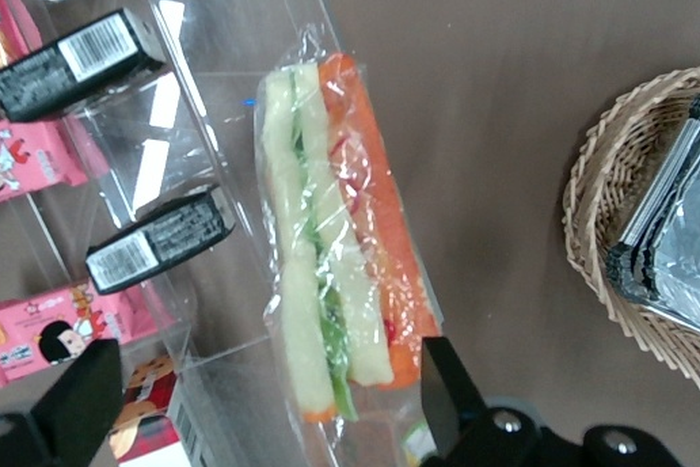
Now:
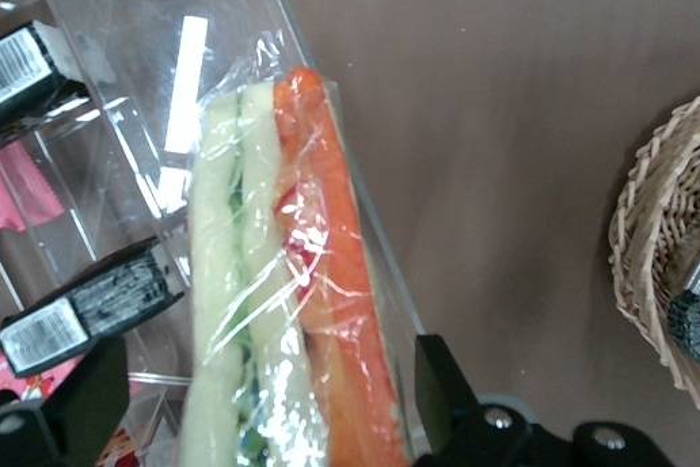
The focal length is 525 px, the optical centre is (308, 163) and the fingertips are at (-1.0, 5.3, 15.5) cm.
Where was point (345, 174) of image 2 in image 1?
[377, 132]
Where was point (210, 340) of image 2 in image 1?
[291, 240]
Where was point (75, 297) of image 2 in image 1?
[149, 231]
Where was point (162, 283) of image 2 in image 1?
[219, 219]
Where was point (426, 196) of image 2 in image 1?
[414, 165]
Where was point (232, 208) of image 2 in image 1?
[296, 153]
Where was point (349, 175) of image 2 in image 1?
[380, 133]
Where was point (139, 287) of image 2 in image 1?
[201, 222]
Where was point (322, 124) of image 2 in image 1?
[358, 95]
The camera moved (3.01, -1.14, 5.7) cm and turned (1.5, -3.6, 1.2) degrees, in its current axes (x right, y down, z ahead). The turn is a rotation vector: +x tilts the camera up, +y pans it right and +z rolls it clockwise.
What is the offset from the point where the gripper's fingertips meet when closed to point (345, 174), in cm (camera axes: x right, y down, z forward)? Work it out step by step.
In image 1: (377, 132)
Lens distortion: small
Corrected for the turn = (377, 132) rotated by (-1.5, 3.6, -1.2) degrees = (410, 144)
Shift in x = 410 − 345 = 65 px
Pixels from centre = 410 − 308 = 102 px
Depth = (focal length × move right − pixels from centre × move ahead) / shift = (525 × 3.01 − 102 × 5.7) / 65 = (1580.25 − 581.4) / 65 = 998.85 / 65 = 15.4 cm
Right of the camera = (x − centre x) × depth / focal length = (345 − 308) × 15.4 / 525 = 1.1 cm
Down from the camera = (y − centre y) × depth / focal length = (174 − 163) × 15.4 / 525 = 0.3 cm
From the fingertips = (right, down, depth) − fingertips = (1.1, 0.3, 15.4) − (-1.0, 5.3, 15.5) = (2.1, -5.0, -0.1) cm
Would the fingertips close on that exact spot? no
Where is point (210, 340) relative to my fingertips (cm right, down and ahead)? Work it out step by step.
In image 1: (291, 240)
Lens distortion: small
Corrected for the turn = (291, 240) rotated by (-1.5, 3.6, -1.2) degrees = (326, 254)
Shift in x = 326 − 210 = 116 px
Pixels from centre = 326 − 308 = 18 px
Depth = (focal length × move right − pixels from centre × move ahead) / shift = (525 × 3.01 − 18 × 5.7) / 116 = (1580.25 − 102.6) / 116 = 1477.65 / 116 = 12.7 cm
Right of the camera = (x − centre x) × depth / focal length = (210 − 308) × 12.7 / 525 = -2.4 cm
Down from the camera = (y − centre y) × depth / focal length = (340 − 163) × 12.7 / 525 = 4.3 cm
From the fingertips = (right, down, depth) − fingertips = (-2.4, 4.3, 12.7) − (-1.0, 5.3, 15.5) = (-1.4, -1.0, -2.8) cm
Would the fingertips close on that exact spot? maybe
